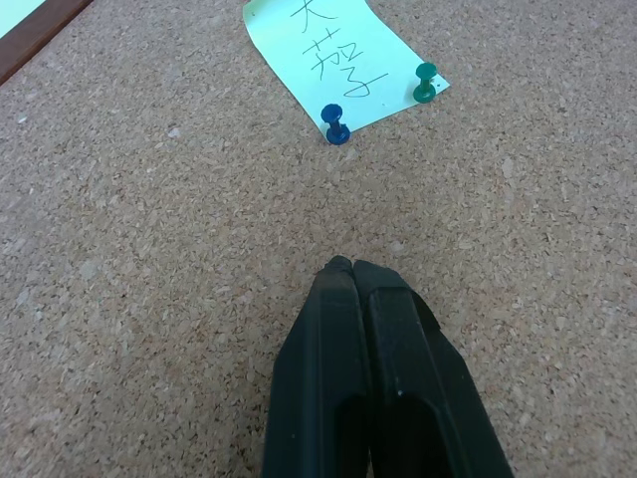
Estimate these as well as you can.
The blue pushpin at 337,125 has a depth from the camera of 12 cm.
The z-distance from the camera to the green pushpin at 426,86 is 13 cm.
The scene depth at the note at 339,56 is 15 cm.
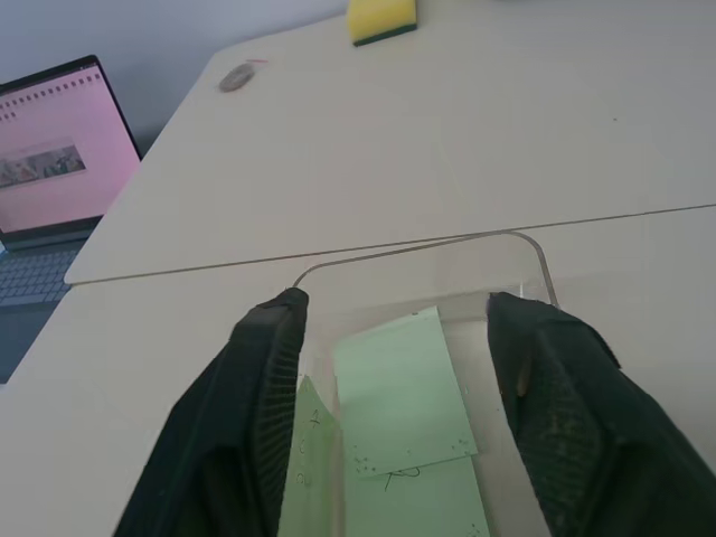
The spot at 398,505 has a depth from the camera of 16 cm.
The z-distance from the camera to the pale green square paper note at 403,393 is 19 cm.
The scene depth at the spot at 433,365 is 20 cm.
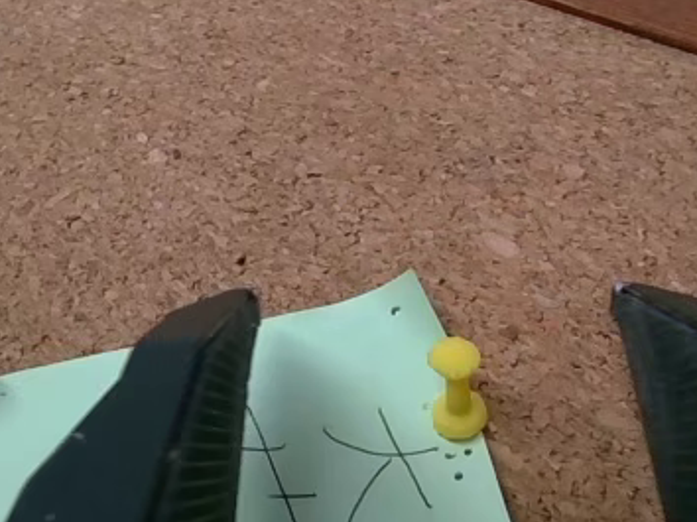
The corkboard at 333,65 has a depth from the camera of 16 cm.
The z-distance from the camera to the yellow pin at 459,391 is 10 cm.
The scene depth at the spot at 615,489 is 10 cm.
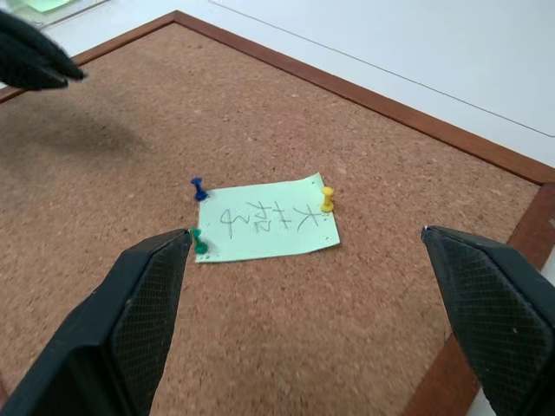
The green pin at 199,244 has a depth from the camera of 18 cm.
The z-distance from the camera to the green note at 268,220 is 19 cm.
The scene depth at the yellow pin at 327,198 is 19 cm.
